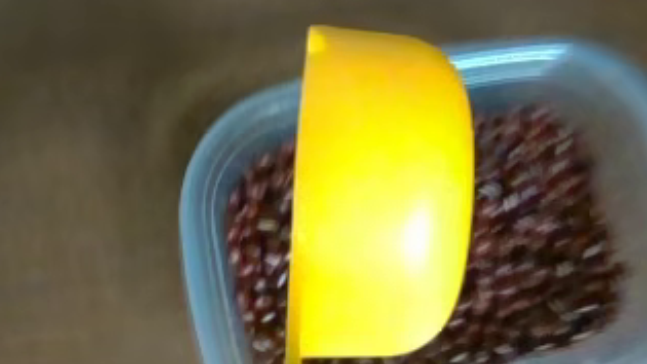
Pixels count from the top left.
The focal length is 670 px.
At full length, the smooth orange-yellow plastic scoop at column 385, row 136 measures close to 52 mm.
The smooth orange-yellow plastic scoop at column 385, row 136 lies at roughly 100 mm from the camera.
